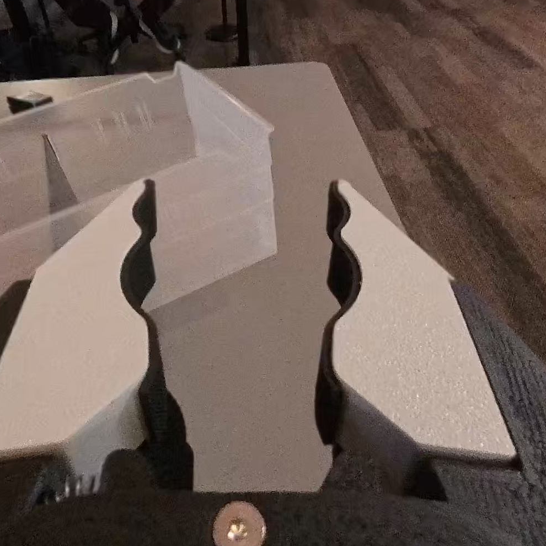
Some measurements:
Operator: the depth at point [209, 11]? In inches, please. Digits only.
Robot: 117.7
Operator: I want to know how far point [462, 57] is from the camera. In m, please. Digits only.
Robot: 2.384
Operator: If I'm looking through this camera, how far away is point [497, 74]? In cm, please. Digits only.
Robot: 221.9
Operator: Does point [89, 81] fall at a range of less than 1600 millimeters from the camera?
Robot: yes
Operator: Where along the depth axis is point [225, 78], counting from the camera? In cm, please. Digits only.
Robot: 70.9
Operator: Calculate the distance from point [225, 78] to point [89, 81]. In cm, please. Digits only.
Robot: 23.6
